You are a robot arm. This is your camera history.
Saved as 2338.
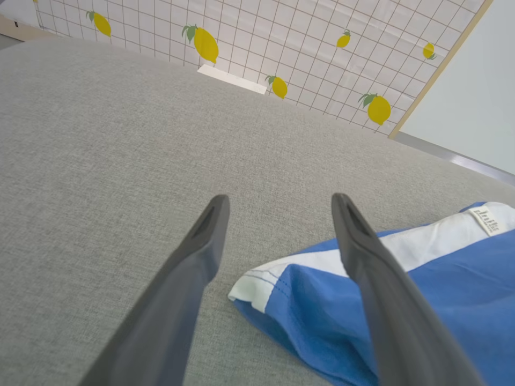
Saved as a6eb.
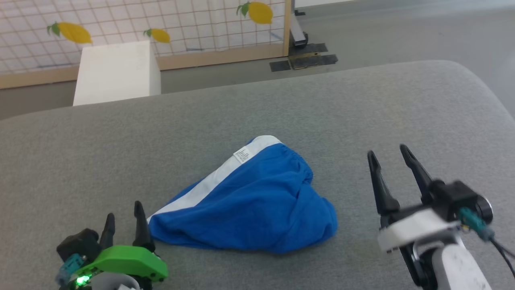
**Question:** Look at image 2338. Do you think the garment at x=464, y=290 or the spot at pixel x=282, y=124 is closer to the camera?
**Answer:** The garment at x=464, y=290, I think.

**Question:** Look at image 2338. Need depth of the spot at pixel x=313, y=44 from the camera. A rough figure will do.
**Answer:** Roughly 73 cm.

